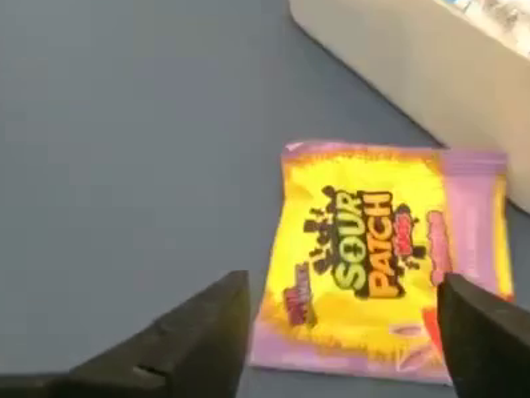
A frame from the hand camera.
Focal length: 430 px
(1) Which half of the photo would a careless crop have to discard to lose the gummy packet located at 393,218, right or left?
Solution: Right
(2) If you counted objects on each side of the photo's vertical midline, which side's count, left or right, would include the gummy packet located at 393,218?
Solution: Right
